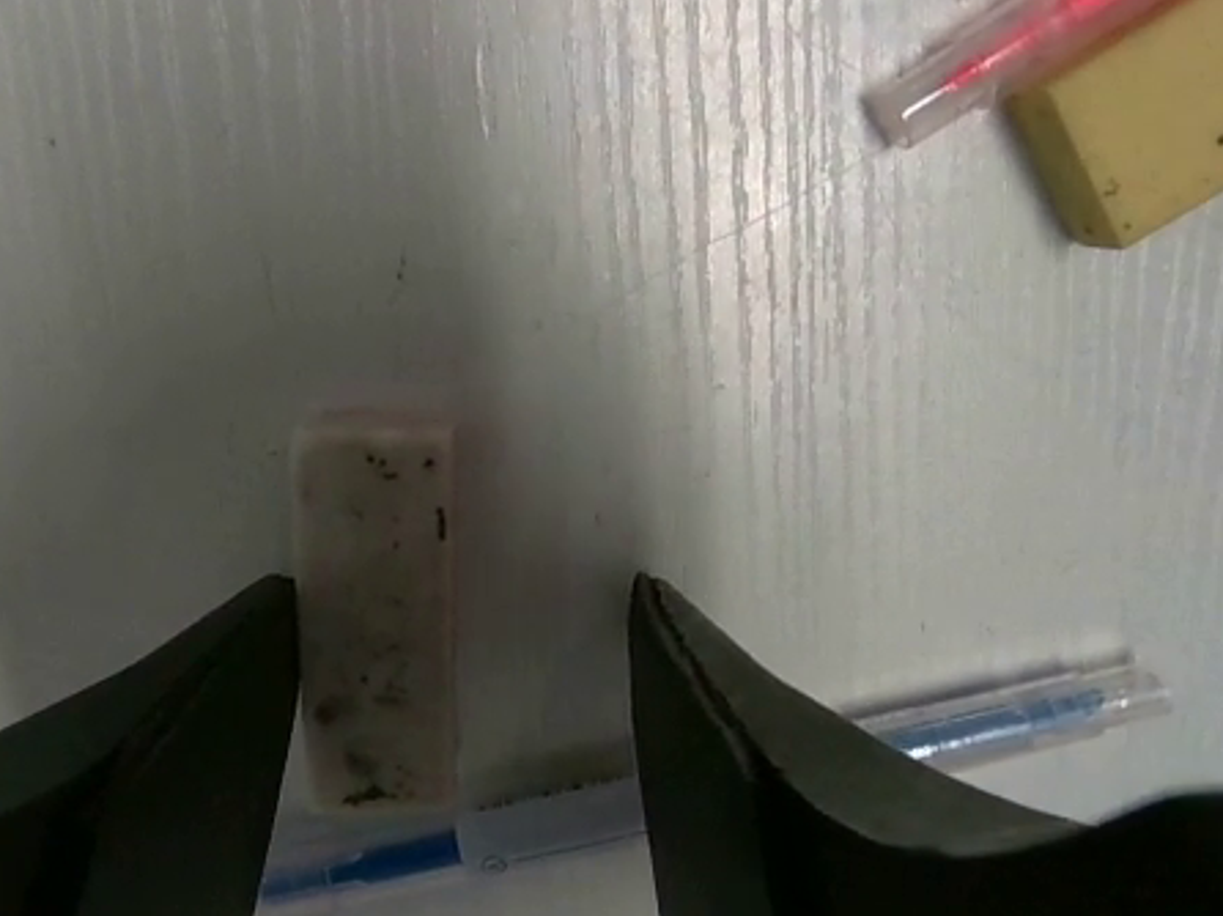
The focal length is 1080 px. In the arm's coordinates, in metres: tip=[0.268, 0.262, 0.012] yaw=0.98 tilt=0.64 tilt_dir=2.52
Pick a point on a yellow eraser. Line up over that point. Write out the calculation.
Yellow eraser: pixel (1191, 83)
Spot straight below the gripper: (462, 602)
Gap right in the image ≈ 0.083 m
Gap up in the image ≈ 0.068 m
Image right, in the arm's axes = (cos(yaw), sin(yaw)) = (cos(0.98), sin(0.98)) = (0.557, 0.830)
Image up, in the arm's axes = (-sin(yaw), cos(yaw)) = (-0.830, 0.557)
Move = gap right × image right + gap up × image up = 0.083 × (0.557, 0.830) + 0.068 × (-0.830, 0.557) = (-0.010, 0.107) m
Goal = tip + move = (0.268, 0.262) + (-0.010, 0.107) = (0.258, 0.369) m
Distance to move = √((-0.010)² + 0.107²) = 0.107 m
Lined up before the move (within 0.02 m)? 0.107 ≥ 0.02, so no
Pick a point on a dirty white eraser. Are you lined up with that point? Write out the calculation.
Dirty white eraser: pixel (377, 604)
Spot straight below the gripper: (462, 602)
Gap right in the image ≈ -0.011 m
Gap up in the image ≈ 0.002 m
Image right, in the arm's axes = (cos(yaw), sin(yaw)) = (cos(0.98), sin(0.98)) = (0.557, 0.830)
Image up, in the arm's axes = (-sin(yaw), cos(yaw)) = (-0.830, 0.557)
Move = gap right × image right + gap up × image up = -0.011 × (0.557, 0.830) + 0.002 × (-0.830, 0.557) = (-0.008, -0.008) m
Goal = tip + move = (0.268, 0.262) + (-0.008, -0.008) = (0.260, 0.254) m
Distance to move = √((-0.008)² + (-0.008)²) = 0.011 m
Lined up (within 0.02 m)? 0.011 < 0.02, so yes
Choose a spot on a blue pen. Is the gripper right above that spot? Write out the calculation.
Blue pen: pixel (563, 824)
Spot straight below the gripper: (462, 602)
Gap right in the image ≈ 0.015 m
Gap up in the image ≈ -0.035 m
Image right, in the arm's axes = (cos(yaw), sin(yaw)) = (cos(0.98), sin(0.98)) = (0.557, 0.830)
Image up, in the arm's axes = (-sin(yaw), cos(yaw)) = (-0.830, 0.557)
Move = gap right × image right + gap up × image up = 0.015 × (0.557, 0.830) + (-0.035) × (-0.830, 0.557) = (0.037, -0.007) m
Goal = tip + move = (0.268, 0.262) + (0.037, -0.007) = (0.305, 0.255) m
Distance to move = √(0.037² + (-0.007)²) = 0.038 m
Lined up (within 0.02 m)? 0.038 ≥ 0.02, so no
